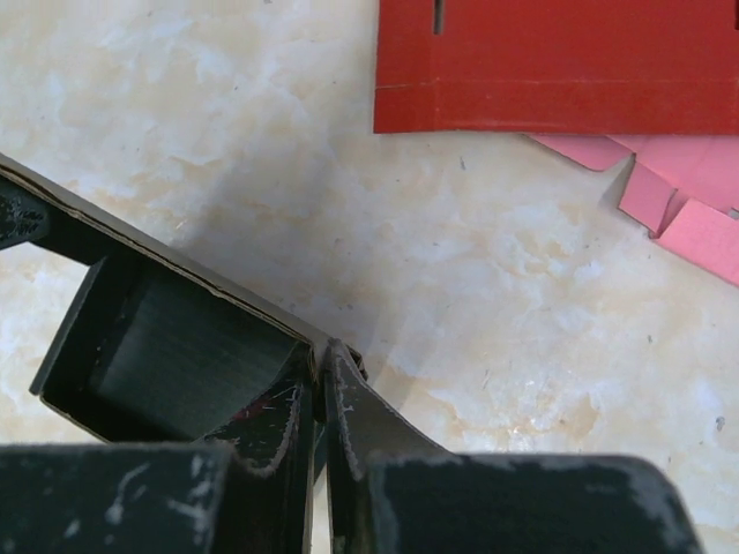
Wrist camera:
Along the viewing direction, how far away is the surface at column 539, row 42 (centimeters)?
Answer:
22.0 cm
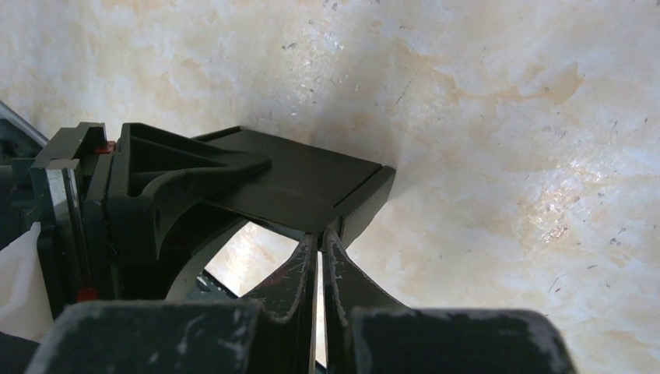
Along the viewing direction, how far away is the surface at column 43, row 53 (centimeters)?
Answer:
36.1 cm
